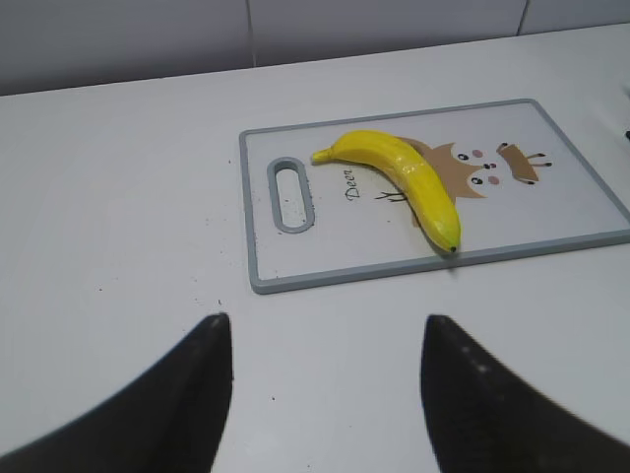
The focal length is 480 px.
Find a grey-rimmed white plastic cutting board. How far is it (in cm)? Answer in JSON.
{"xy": [259, 211], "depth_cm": 48.3}
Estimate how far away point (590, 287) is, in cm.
42.1
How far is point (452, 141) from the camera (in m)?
0.547
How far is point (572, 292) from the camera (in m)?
0.418
